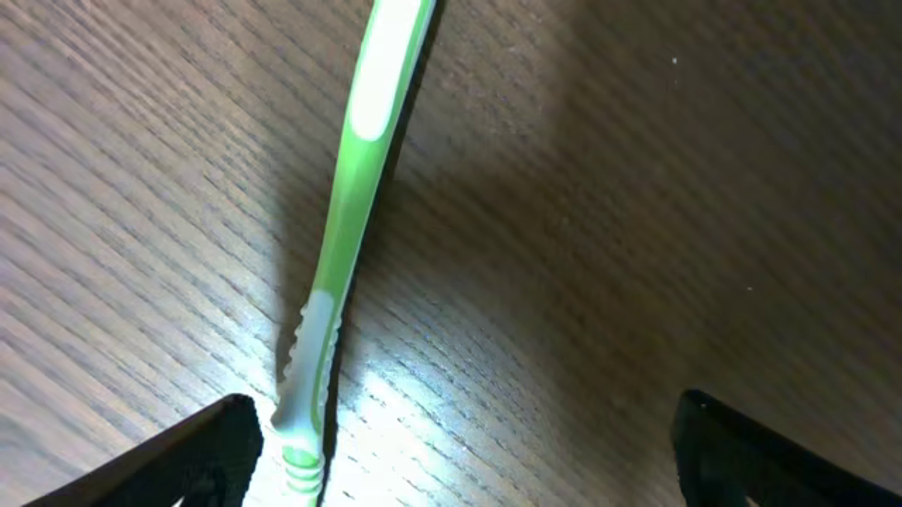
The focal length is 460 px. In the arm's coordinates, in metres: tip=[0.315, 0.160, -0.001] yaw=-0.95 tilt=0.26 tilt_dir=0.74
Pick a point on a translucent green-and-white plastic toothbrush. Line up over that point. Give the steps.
Translucent green-and-white plastic toothbrush: at (299, 434)
Where the gripper would land: (452, 391)
Error right in the picture ≈ -0.033 m
Error up in the picture ≈ -0.007 m
Picture right, in the arm's axes = (cos(yaw), sin(yaw)) = (cos(-0.95), sin(-0.95)) = (0.582, -0.813)
Picture up, in the arm's axes = (-sin(yaw), cos(yaw)) = (0.813, 0.582)
Move = error right × picture right + error up × picture up = -0.033 × (0.582, -0.813) + (-0.007) × (0.813, 0.582) = (-0.025, 0.023) m
New position = tip + move = (0.315, 0.160) + (-0.025, 0.023) = (0.290, 0.183) m
Distance to move = √((-0.025)² + 0.023²) = 0.034 m
Lined up before moving (within 0.02 m)? 0.034 ≥ 0.02, so no
